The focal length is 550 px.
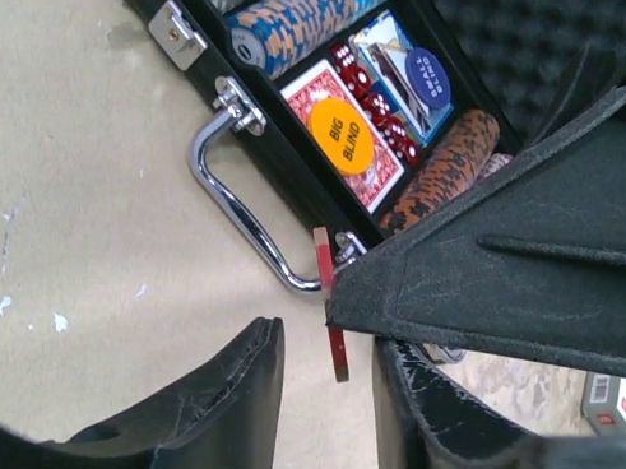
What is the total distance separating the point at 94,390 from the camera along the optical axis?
0.232 meters

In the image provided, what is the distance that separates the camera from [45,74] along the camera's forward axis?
25.8 cm

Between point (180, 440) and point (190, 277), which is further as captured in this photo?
point (190, 277)

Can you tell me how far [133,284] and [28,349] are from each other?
5.0cm

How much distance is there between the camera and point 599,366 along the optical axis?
107 mm

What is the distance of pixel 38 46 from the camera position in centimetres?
26.0

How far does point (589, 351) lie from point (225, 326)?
0.196 m

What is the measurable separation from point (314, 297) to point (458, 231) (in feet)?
0.675

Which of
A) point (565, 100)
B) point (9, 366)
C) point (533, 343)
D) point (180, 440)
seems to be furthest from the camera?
point (9, 366)

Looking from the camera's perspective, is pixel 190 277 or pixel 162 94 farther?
pixel 162 94

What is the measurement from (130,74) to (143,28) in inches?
1.24

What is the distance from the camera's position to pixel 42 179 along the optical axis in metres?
0.244

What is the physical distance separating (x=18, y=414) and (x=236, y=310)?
0.106m

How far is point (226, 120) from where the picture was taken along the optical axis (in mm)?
283

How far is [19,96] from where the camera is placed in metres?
0.248

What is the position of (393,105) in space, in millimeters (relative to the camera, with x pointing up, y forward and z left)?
(90, 379, -56)

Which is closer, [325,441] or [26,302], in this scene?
[26,302]

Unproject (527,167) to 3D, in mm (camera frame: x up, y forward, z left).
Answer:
(15, 116, -47)

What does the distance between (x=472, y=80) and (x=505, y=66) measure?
2.8 centimetres

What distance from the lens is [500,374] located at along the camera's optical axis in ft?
1.359

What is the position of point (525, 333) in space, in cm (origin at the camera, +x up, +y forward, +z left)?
(-2.2, 11.6, -4.6)

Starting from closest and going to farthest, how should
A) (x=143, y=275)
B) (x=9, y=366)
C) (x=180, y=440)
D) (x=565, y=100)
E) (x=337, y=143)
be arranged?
(x=180, y=440), (x=565, y=100), (x=9, y=366), (x=143, y=275), (x=337, y=143)

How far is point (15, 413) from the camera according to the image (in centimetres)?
21.2
